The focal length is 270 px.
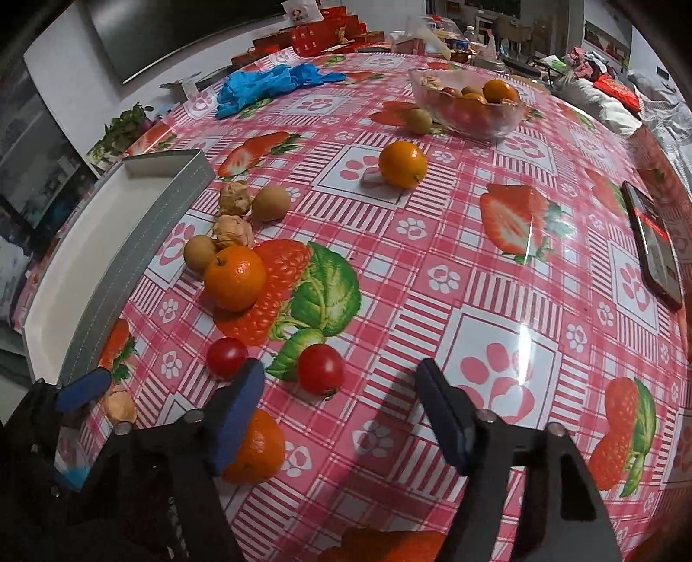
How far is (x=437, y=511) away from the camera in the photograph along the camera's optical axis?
87 mm

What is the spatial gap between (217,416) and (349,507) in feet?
0.254

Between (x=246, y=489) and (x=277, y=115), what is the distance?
0.370 metres

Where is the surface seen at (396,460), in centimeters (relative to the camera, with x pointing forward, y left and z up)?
(10.4, -2.6, -7.6)

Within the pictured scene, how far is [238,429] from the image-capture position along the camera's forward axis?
81 mm

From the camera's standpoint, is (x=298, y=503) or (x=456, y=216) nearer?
(x=298, y=503)

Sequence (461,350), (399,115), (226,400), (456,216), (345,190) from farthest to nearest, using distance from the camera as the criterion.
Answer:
(399,115)
(345,190)
(456,216)
(461,350)
(226,400)

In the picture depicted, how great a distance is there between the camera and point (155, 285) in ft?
0.571

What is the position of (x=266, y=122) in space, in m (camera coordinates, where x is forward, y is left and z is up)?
(0.267, 0.089, 0.212)

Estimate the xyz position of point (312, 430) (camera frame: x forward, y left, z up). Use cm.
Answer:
(11.6, 1.3, -6.5)

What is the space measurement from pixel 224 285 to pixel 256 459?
0.087 metres

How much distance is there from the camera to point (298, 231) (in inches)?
6.82

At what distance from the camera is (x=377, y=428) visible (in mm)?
113

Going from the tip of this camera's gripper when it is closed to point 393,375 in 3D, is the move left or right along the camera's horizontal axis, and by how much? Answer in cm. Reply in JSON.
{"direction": "right", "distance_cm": 2.5}

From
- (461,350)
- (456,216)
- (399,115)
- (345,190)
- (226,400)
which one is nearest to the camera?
(226,400)

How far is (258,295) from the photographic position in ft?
0.473

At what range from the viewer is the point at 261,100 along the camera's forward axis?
1.043 feet

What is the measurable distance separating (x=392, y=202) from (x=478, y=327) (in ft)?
0.331

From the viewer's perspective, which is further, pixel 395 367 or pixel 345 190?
pixel 345 190

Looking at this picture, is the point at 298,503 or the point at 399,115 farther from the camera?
the point at 399,115

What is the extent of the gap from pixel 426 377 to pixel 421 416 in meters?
0.027

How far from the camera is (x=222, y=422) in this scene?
0.235 feet

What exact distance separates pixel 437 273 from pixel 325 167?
0.129 m

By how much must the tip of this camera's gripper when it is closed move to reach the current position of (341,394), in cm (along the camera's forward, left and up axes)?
(-0.7, 0.0, -1.1)

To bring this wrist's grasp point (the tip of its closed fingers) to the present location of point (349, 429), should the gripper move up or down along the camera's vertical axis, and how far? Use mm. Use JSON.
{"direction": "down", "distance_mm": 26}

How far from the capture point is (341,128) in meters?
0.231

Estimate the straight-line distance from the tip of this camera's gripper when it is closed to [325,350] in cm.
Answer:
1.8
